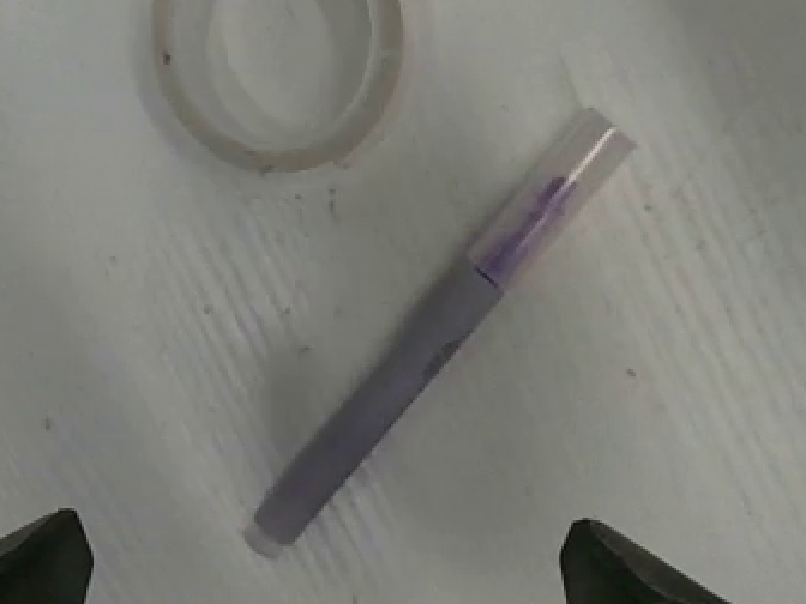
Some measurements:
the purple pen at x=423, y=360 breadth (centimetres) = 1.3
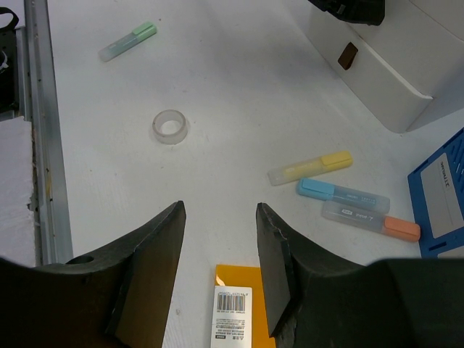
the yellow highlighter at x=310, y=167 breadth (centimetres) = 2.4
